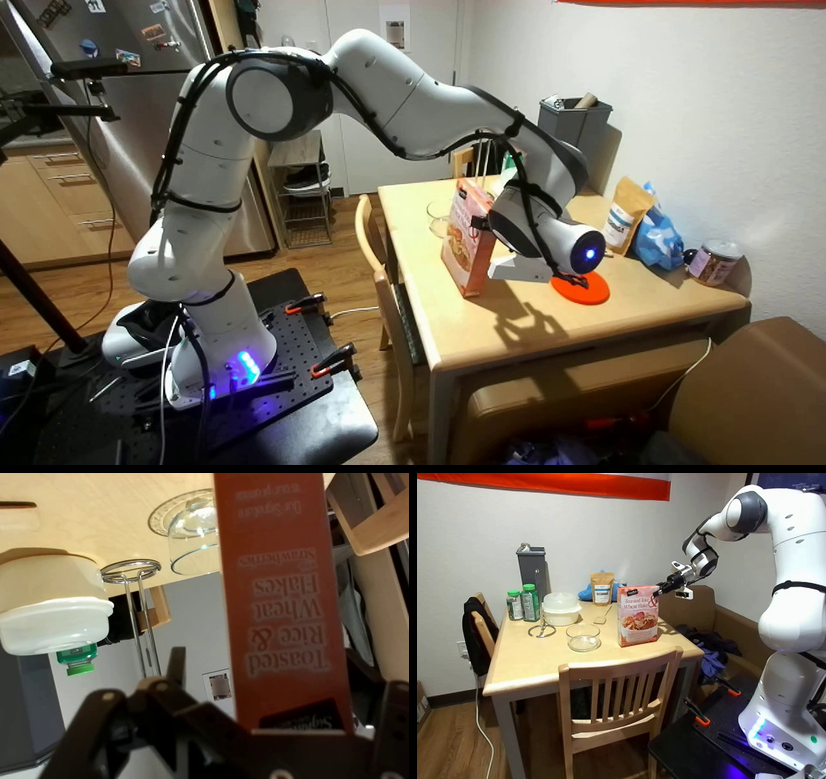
Input: Which is nearest the camera out of the spot at pixel x=144, y=500 and the white lidded container @ x=49, y=605?
Output: spot at pixel x=144, y=500
Input: How far from the camera would you say the spot at pixel x=202, y=619 is, in centimetres? Number only.
Output: 226.2
Input: Let me know the depth of the spot at pixel x=57, y=646. Answer in centimetres. Number only.
Output: 53.8
Input: Tell me the distance from the camera to the spot at pixel x=199, y=651. Answer in centimetres. Number only.
Output: 224.7
Input: Which is nearer to the camera, would you say: the spot at pixel x=266, y=658 or the spot at pixel x=300, y=757?
Output: spot at pixel x=300, y=757
Input: Report the depth value at the spot at pixel x=79, y=553. Answer in centimetres. Number only.
Output: 53.6
Input: How much is the distance from the white lidded container @ x=49, y=605 to the spot at pixel x=199, y=651, in centimetres? Number only.
Output: 179.2
